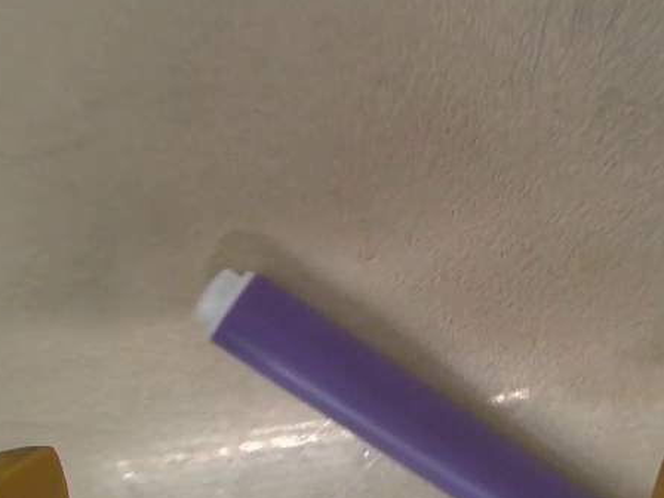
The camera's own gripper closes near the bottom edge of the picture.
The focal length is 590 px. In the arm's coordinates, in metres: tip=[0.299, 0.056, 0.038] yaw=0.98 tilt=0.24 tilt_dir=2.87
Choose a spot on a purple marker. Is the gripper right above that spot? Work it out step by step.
Purple marker: at (424, 433)
Where the gripper would land: (364, 433)
Offset right in the image ≈ 0.011 m
Offset up in the image ≈ 0.000 m
Image right, in the arm's axes = (cos(yaw), sin(yaw)) = (cos(0.98), sin(0.98)) = (0.557, 0.830)
Image up, in the arm's axes = (-sin(yaw), cos(yaw)) = (-0.830, 0.557)
Move = offset right × image right + offset up × image up = 0.011 × (0.557, 0.830) + 0.000 × (-0.830, 0.557) = (0.006, 0.009) m
New position = tip + move = (0.299, 0.056) + (0.006, 0.009) = (0.305, 0.065) m
Distance to move = √(0.006² + 0.009²) = 0.011 m
Lined up (within 0.02 m)? 0.011 < 0.02, so yes
